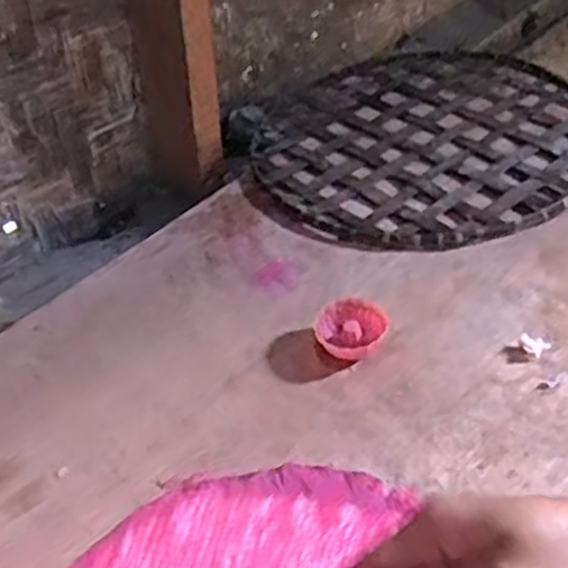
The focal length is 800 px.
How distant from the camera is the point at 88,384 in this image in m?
0.692

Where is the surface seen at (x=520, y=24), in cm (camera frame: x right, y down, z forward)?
(40.4, -44.4, 138.2)

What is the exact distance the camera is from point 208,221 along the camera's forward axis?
85.3 centimetres

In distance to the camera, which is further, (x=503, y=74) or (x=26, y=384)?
(x=503, y=74)

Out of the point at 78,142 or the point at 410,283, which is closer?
the point at 410,283

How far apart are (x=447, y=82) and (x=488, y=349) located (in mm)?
464

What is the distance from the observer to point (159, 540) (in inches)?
18.40

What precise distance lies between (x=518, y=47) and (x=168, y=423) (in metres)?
1.033

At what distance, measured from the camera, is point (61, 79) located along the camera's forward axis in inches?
34.67

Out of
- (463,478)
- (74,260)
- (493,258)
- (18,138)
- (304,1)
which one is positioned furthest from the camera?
(304,1)

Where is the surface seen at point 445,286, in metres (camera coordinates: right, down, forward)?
(0.148, 0.003, 0.737)

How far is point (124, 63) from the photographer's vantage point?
925 mm

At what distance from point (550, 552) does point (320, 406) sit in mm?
359

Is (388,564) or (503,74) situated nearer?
(388,564)

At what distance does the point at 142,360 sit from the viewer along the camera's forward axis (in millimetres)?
712

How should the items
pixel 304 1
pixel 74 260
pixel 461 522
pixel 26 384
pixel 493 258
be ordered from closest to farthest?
pixel 461 522 < pixel 26 384 < pixel 493 258 < pixel 74 260 < pixel 304 1

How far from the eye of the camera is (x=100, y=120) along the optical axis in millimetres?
947

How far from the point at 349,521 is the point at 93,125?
59.4 centimetres

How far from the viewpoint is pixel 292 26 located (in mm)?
1100

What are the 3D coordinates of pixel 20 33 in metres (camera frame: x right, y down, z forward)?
(-0.265, -0.252, 0.825)

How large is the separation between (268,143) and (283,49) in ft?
0.727

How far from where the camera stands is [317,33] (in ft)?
3.794

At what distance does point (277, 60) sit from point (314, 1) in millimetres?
96
